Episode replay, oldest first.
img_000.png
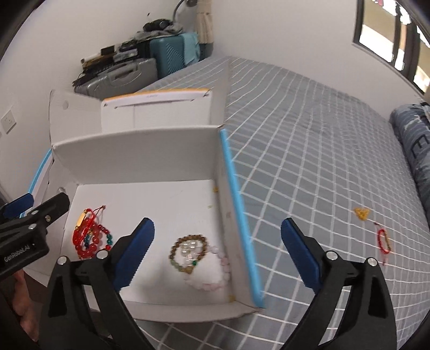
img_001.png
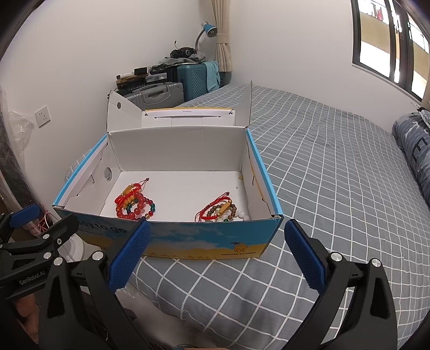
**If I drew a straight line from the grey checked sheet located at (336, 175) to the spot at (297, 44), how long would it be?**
102.6 cm

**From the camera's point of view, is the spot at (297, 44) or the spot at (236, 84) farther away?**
the spot at (236, 84)

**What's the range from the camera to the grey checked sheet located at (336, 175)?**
42.1 cm

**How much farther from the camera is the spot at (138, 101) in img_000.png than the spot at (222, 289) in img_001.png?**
19.9 cm

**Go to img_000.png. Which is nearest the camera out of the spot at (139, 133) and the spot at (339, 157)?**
the spot at (139, 133)

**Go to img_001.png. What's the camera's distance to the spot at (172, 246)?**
20.2 cm

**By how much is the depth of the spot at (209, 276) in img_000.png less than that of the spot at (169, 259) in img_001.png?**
3.1 cm

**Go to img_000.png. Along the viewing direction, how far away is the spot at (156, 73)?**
75.5 cm

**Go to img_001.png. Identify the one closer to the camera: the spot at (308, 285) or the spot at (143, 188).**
the spot at (308, 285)

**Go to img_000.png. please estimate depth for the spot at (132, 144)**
23.2 cm

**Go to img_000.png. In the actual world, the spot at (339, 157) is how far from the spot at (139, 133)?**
53.7 cm

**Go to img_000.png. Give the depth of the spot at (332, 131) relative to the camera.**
52.3 cm

